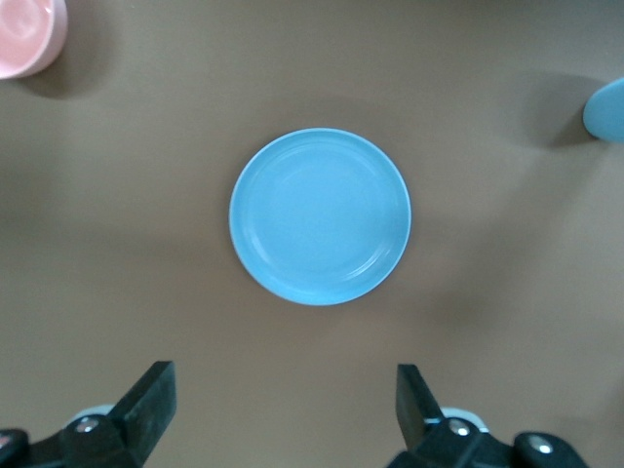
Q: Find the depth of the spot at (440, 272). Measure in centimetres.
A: ~45.4 cm.
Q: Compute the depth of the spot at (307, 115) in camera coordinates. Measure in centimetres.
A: ~41.1 cm.
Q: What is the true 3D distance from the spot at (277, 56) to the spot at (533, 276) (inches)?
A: ~15.5 in.
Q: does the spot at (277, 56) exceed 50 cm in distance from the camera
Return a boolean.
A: False
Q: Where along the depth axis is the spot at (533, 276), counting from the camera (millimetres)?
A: ~456 mm.
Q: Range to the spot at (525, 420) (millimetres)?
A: ~505 mm.
